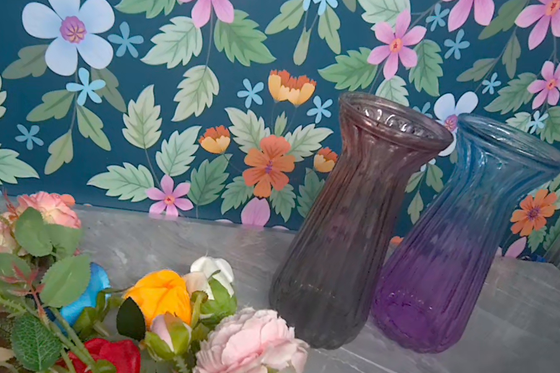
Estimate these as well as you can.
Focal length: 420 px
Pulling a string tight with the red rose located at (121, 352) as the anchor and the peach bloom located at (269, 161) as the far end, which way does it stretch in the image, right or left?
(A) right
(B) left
(A)
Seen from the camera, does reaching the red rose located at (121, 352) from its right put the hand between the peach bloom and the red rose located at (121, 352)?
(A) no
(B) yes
(B)
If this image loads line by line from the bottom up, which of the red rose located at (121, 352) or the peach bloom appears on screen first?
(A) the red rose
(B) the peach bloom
(A)
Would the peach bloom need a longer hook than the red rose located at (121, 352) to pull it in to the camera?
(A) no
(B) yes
(B)
